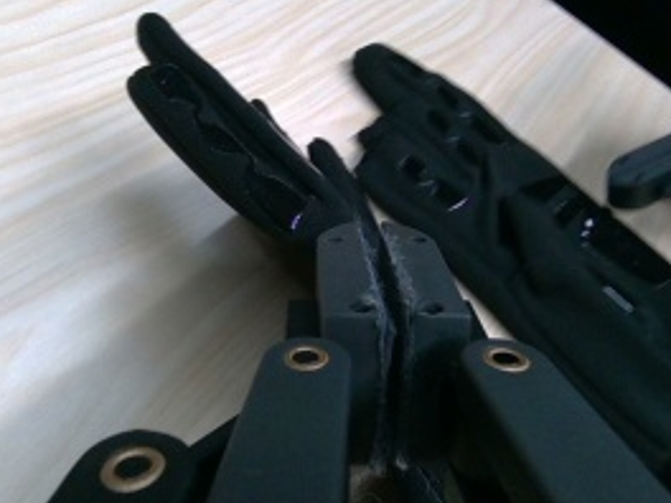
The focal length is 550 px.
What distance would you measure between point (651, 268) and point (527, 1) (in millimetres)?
247

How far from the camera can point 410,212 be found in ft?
0.70

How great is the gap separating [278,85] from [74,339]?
142 mm

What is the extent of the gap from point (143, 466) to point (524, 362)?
0.05 m

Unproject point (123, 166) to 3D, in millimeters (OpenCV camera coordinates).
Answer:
(-72, -29, 185)

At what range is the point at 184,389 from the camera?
0.499 feet

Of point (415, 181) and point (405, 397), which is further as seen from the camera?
point (415, 181)

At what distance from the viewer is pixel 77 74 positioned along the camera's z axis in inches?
7.83

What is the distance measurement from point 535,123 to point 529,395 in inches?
10.72

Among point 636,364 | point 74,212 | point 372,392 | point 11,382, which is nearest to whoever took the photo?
point 372,392

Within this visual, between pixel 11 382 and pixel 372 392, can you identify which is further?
pixel 11 382

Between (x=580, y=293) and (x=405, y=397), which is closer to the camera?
(x=405, y=397)

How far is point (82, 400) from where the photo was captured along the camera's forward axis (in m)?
0.14

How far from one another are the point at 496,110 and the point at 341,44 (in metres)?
0.09

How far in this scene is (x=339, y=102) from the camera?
25.0 centimetres

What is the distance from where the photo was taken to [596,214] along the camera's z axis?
253 mm

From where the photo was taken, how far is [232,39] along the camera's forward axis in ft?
0.81

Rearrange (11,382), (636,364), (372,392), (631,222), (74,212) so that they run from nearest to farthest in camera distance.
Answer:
(372,392) < (11,382) < (74,212) < (636,364) < (631,222)

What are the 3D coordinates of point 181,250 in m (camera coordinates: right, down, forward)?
(-0.049, 0.000, 0.176)

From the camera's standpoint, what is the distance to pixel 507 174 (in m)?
0.24

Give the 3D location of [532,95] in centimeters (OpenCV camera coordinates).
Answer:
(11.6, -9.2, 32.5)

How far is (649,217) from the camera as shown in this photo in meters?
0.30

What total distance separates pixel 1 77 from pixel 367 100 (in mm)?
151
